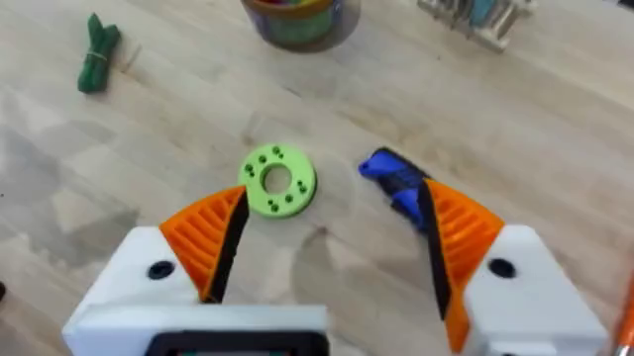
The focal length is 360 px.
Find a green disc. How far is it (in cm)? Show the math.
Location: (282, 204)
Endpoints: (263, 145), (293, 213)
Apparent span = sqrt((293 - 263)^2 + (213 - 145)^2) = 74 px
True span: about 8.9 cm
Distance = focal length * true span / apparent span = 360 * 8.9 / 74 = 43.3 cm
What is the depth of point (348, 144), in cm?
44.6
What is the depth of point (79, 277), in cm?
42.5
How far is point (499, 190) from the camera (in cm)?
42.5
